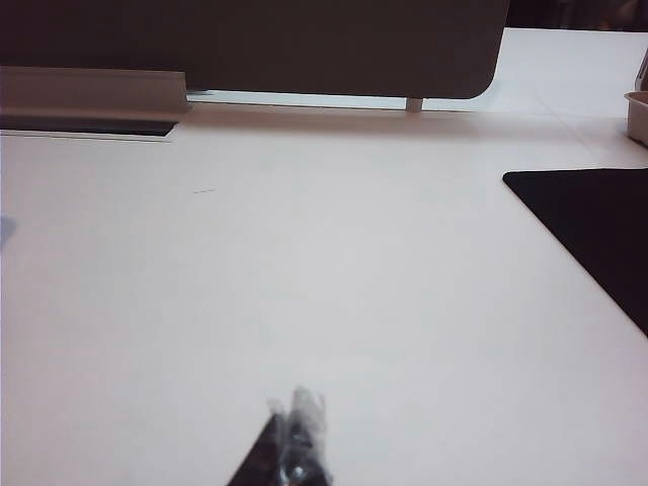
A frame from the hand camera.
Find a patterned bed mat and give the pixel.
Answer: Can't see any patterned bed mat
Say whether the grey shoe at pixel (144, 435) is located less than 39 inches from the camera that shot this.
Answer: No grey shoe in view
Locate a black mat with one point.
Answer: (592, 233)
